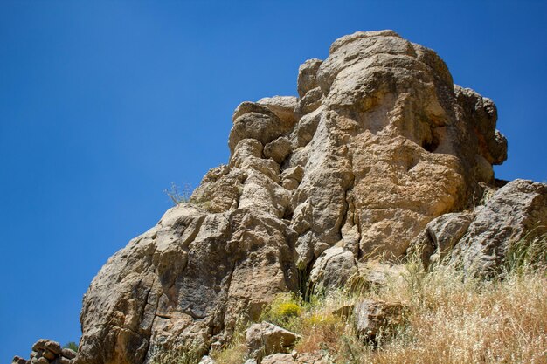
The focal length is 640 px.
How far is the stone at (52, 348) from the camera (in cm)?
1125.0
